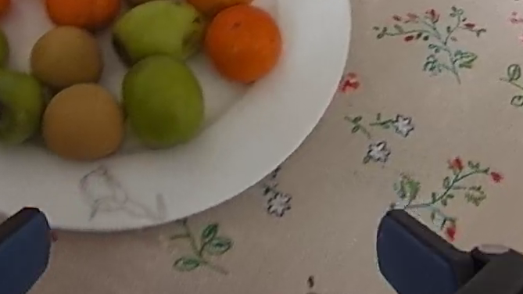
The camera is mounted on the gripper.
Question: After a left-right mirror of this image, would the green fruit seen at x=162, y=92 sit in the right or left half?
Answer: right

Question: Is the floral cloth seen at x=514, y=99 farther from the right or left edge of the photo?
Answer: left

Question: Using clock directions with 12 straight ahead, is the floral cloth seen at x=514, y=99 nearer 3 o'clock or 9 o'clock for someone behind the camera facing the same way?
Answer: 3 o'clock

